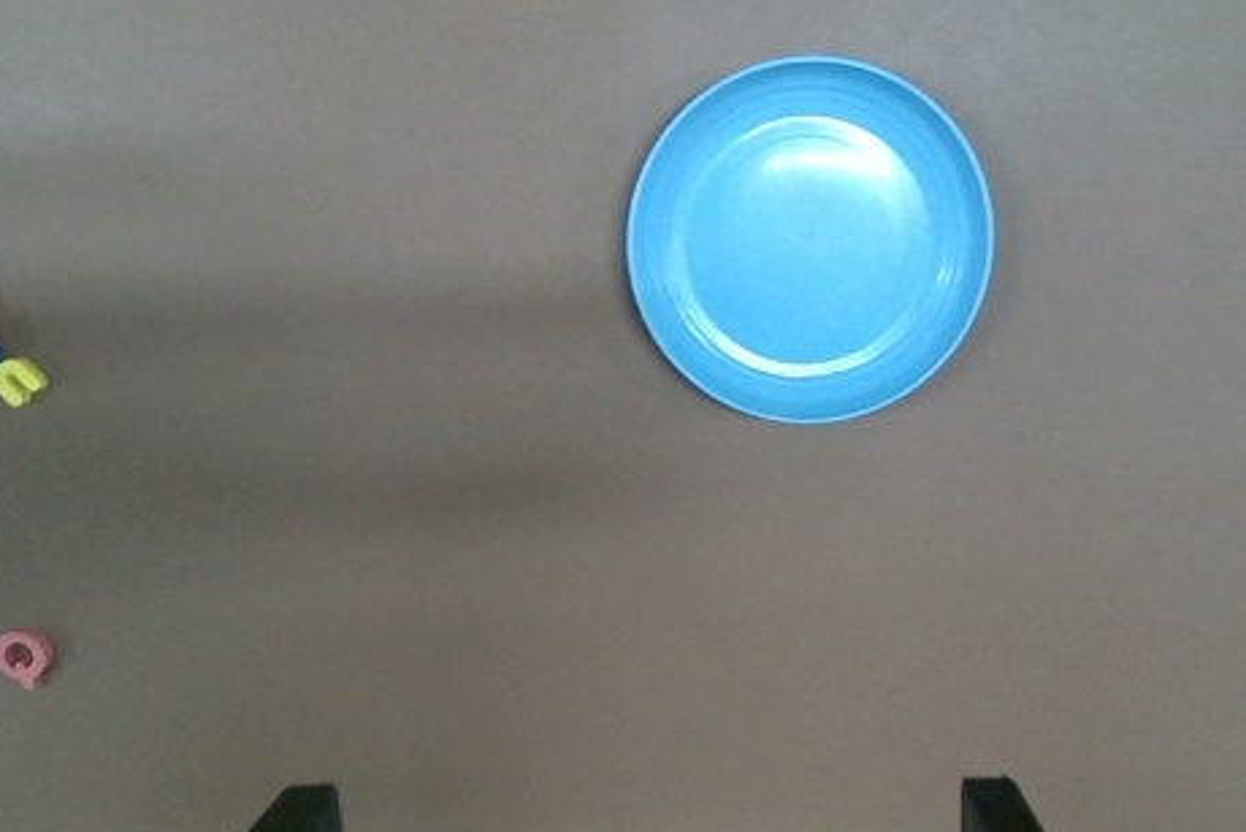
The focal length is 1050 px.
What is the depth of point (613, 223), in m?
0.586
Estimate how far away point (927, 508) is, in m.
0.627
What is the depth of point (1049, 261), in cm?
59.1
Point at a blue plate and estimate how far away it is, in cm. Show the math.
Position in the image: (811, 220)
Endpoints: (629, 239), (992, 239)
Apparent size = 992 − 629 = 363 px
Actual size ≈ 19.7 cm
Distance from the camera = focal length × actual size ÷ apparent size = 1050 × 19.7 ÷ 363 = 57.0 cm
